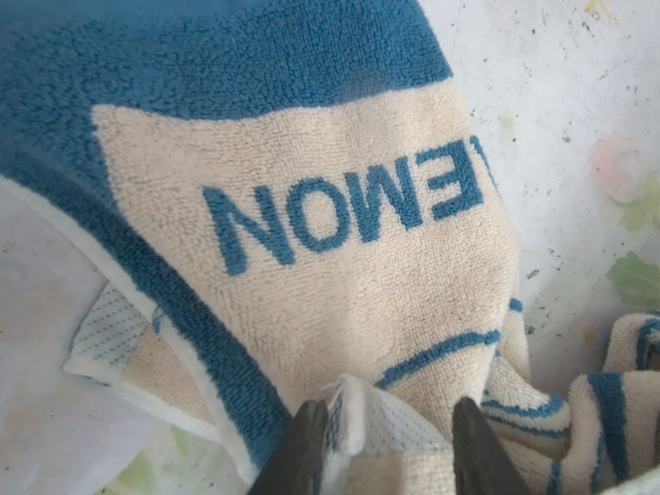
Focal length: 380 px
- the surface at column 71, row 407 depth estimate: 14.4 cm
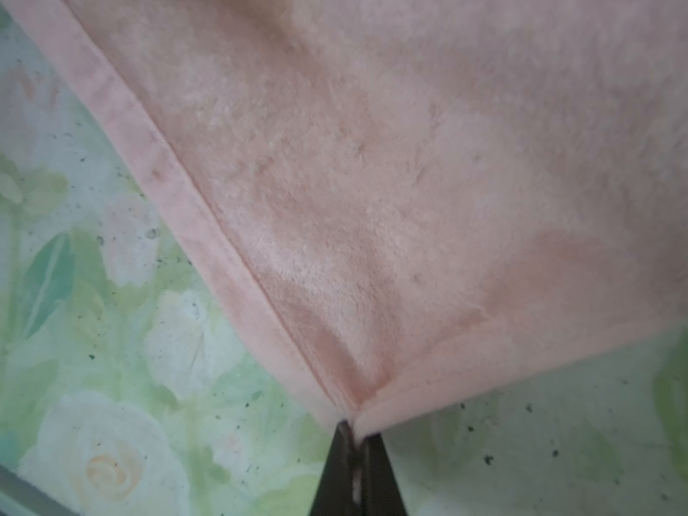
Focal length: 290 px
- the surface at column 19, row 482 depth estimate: 14.7 cm
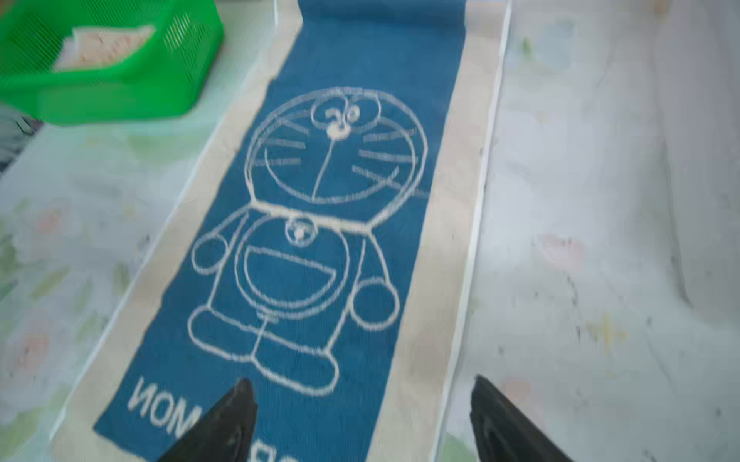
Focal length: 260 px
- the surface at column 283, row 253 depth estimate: 27.8 cm
